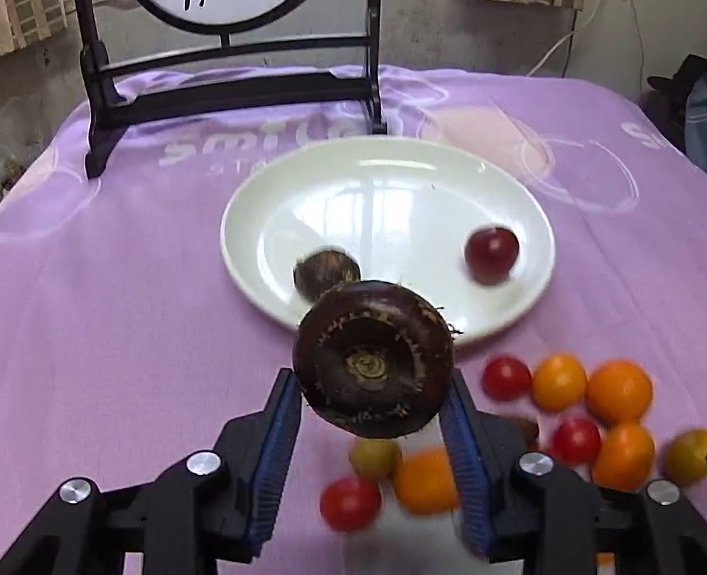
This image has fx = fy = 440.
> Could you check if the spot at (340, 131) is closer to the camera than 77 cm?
yes
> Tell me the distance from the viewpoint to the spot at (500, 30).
about 98.8 cm
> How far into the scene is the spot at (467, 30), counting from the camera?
about 99.3 cm
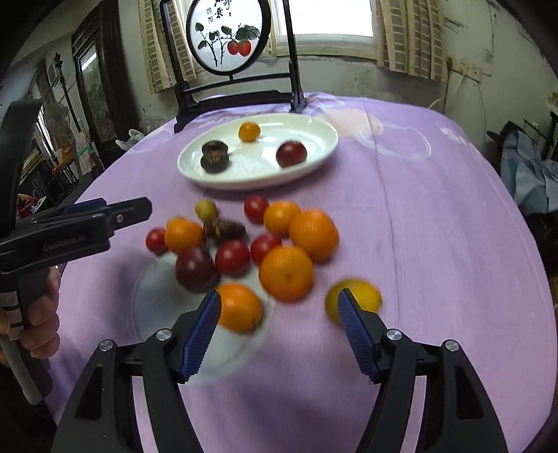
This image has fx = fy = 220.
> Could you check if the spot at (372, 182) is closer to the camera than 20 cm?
no
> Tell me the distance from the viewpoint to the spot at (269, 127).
about 38.6 cm
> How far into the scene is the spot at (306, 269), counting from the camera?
about 15.7 cm
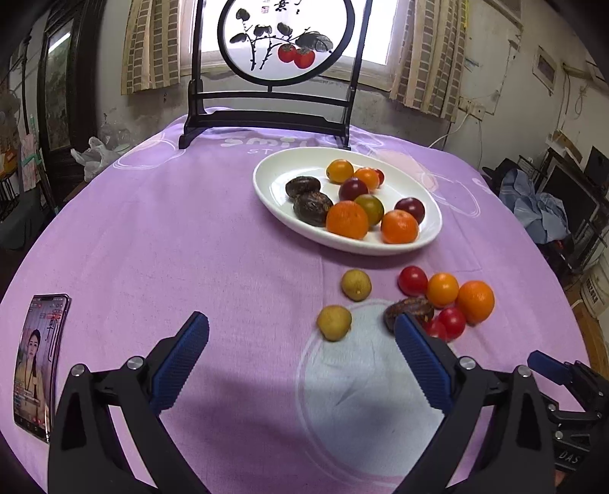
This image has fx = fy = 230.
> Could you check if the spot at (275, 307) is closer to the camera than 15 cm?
no
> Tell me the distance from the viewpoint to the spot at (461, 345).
about 17.3 cm
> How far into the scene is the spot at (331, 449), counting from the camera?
about 11.1 cm
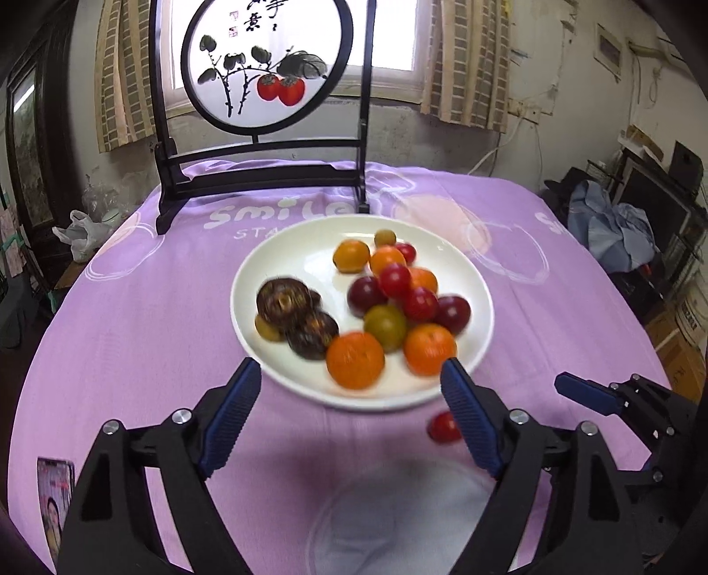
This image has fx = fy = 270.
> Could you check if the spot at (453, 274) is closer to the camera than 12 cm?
no
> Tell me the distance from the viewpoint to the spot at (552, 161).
about 93.7 cm
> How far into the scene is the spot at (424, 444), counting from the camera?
about 18.0 cm
